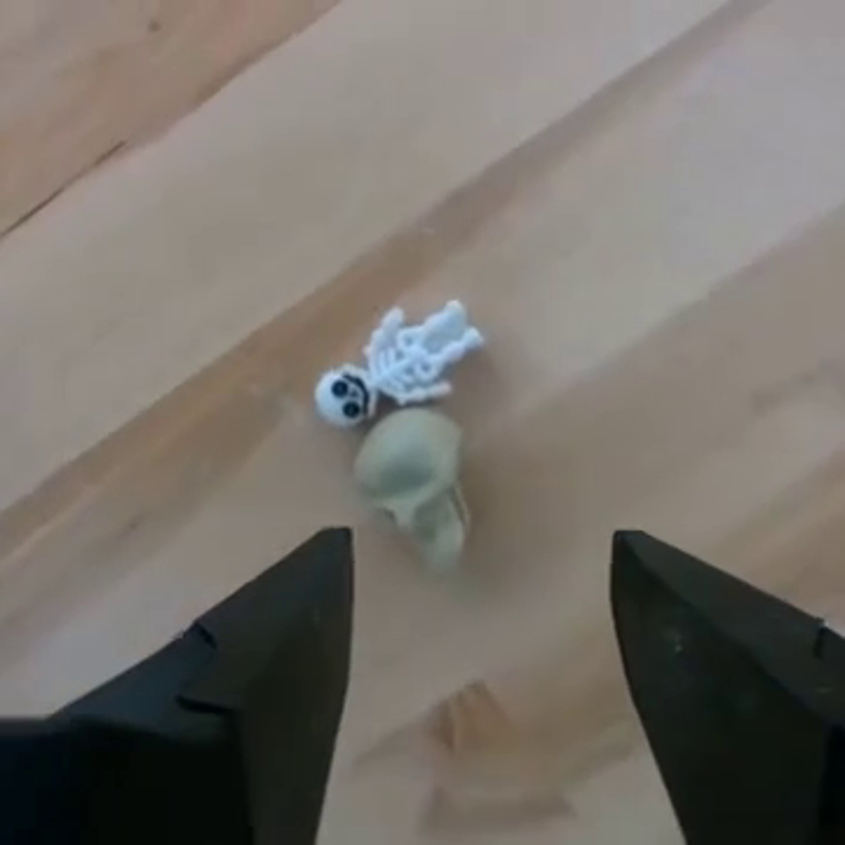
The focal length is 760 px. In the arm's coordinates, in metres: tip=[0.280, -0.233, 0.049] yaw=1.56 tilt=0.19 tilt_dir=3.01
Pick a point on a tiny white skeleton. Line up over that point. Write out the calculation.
Tiny white skeleton: pixel (411, 353)
Where the gripper would land: (461, 489)
Offset right in the image ≈ -0.010 m
Offset up in the image ≈ 0.027 m
Image right, in the arm's axes = (cos(yaw), sin(yaw)) = (cos(1.56), sin(1.56)) = (0.011, 1.000)
Image up, in the arm's axes = (-sin(yaw), cos(yaw)) = (-1.000, 0.011)
Move = offset right · image right + offset up · image up = -0.010 · (0.011, 1.000) + 0.027 · (-1.000, 0.011) = (-0.027, -0.010) m
Goal = tip + move = (0.280, -0.233) + (-0.027, -0.010) = (0.253, -0.243) m
Distance to move = √((-0.027)² + (-0.010)²) = 0.029 m
Lined up before the move (within 0.02 m)? 0.029 ≥ 0.02, so no
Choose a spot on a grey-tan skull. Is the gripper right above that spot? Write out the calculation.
Grey-tan skull: pixel (411, 447)
Where the gripper would land: (461, 489)
Offset right in the image ≈ -0.010 m
Offset up in the image ≈ 0.009 m
Image right, in the arm's axes = (cos(yaw), sin(yaw)) = (cos(1.56), sin(1.56)) = (0.011, 1.000)
Image up, in the arm's axes = (-sin(yaw), cos(yaw)) = (-1.000, 0.011)
Move = offset right · image right + offset up · image up = -0.010 · (0.011, 1.000) + 0.009 · (-1.000, 0.011) = (-0.009, -0.010) m
Goal = tip + move = (0.280, -0.233) + (-0.009, -0.010) = (0.271, -0.243) m
Distance to move = √((-0.009)² + (-0.010)²) = 0.013 m
Lined up (within 0.02 m)? 0.013 < 0.02, so yes
